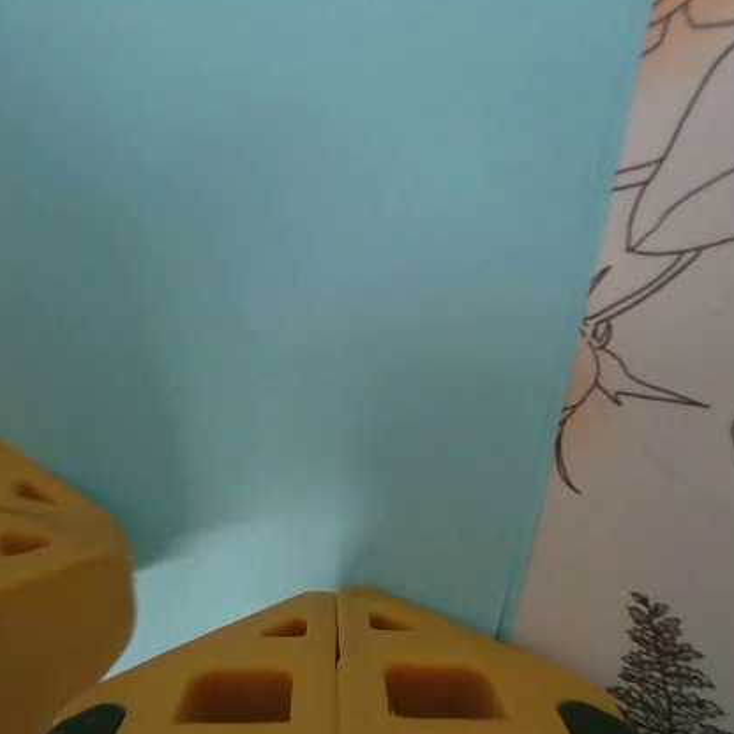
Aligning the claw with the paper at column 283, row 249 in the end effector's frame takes 0.3 in to the left and 1.9 in up.
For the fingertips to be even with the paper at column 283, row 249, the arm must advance 0.5 in.
